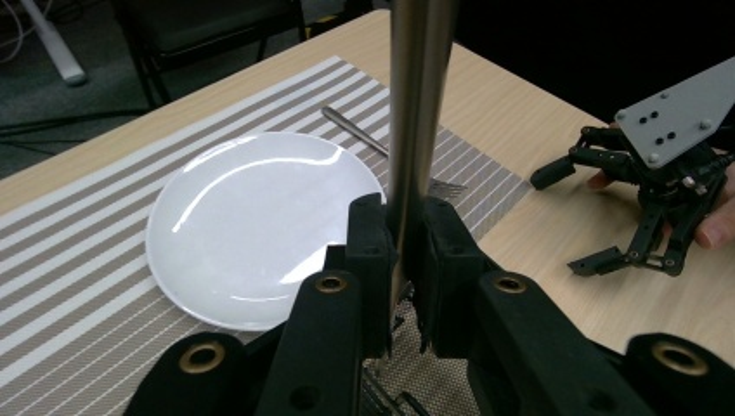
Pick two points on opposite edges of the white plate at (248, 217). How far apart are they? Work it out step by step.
Physical size ≈ 19.3 cm
Edges: (183, 307), (312, 137)
Size in pixels = √((312 - 183)² + (307 - 137)²) = 213 px
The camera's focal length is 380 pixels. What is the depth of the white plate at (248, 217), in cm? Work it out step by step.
Depth = focal length · physical size / size in pixels = 380 · 19.3 / 213 = 34.4 cm
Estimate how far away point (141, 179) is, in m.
0.359
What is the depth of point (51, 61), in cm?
149.0
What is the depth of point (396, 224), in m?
0.090
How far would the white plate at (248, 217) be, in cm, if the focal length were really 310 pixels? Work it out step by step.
Depth = focal length · physical size / size in pixels = 310 · 19.3 / 213 = 28.1 cm
